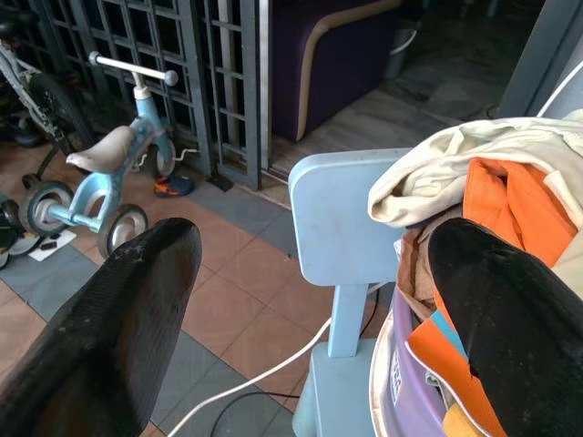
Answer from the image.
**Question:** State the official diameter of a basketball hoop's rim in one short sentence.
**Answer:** A basketball hoop's rim is 18 inches (about 46 cm) in diameter.

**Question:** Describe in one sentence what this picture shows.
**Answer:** Two black gripper fingers reach toward a light blue plastic chair beside a purple container heaped with cream and orange cloth, with a small light blue tricycle on a tiled floor near a metal gate.

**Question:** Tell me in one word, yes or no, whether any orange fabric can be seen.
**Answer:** Yes

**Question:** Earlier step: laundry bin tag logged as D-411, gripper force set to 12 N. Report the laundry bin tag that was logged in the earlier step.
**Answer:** The laundry bin tag was logged as D-411.

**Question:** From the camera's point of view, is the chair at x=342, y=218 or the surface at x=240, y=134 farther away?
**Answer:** surface at x=240, y=134

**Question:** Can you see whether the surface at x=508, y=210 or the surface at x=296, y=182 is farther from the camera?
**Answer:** surface at x=296, y=182

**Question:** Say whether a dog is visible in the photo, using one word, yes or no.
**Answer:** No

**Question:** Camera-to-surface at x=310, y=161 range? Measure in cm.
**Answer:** 42.7

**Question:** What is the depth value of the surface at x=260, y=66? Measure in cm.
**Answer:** 111.5

